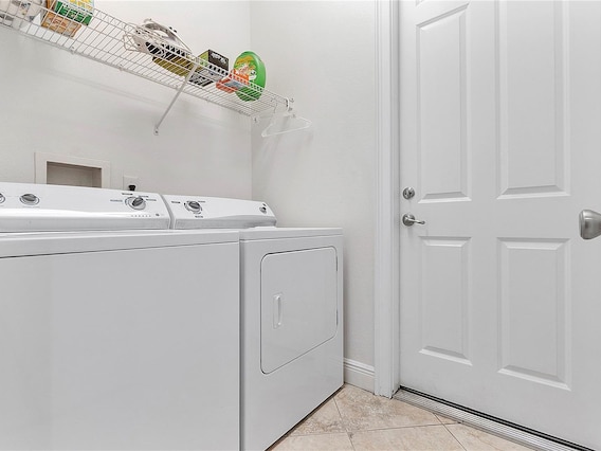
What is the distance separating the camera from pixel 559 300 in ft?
4.01

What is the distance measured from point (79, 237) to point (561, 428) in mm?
1716

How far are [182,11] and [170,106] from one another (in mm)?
587

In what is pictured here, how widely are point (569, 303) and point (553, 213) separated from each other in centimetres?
34

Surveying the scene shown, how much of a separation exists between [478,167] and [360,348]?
3.40 feet

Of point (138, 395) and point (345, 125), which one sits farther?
point (345, 125)

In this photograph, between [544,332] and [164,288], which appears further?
[544,332]

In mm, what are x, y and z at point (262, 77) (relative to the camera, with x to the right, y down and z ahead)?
(-208, -821, 1829)

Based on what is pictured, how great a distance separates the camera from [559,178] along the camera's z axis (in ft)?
4.02

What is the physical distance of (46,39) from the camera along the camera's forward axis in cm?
128

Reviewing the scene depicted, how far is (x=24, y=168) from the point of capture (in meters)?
1.26

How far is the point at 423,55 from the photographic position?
156 centimetres

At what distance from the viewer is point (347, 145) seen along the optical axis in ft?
5.63

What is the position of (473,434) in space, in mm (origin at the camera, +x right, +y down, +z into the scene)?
(687, 829, 1295)

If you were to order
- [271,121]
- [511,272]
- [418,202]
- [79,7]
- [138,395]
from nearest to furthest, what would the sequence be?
[138,395], [79,7], [511,272], [418,202], [271,121]

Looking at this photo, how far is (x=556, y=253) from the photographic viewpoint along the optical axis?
4.04ft

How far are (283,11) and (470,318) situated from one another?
1.98 meters

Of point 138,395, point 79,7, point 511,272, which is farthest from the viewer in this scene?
point 511,272

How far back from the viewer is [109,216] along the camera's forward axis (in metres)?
1.04

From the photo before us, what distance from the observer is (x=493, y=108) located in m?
1.37

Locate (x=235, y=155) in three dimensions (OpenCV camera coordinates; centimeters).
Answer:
(-41, -44, 208)

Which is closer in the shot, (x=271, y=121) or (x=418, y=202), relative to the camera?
(x=418, y=202)

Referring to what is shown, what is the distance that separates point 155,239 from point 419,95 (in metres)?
1.36
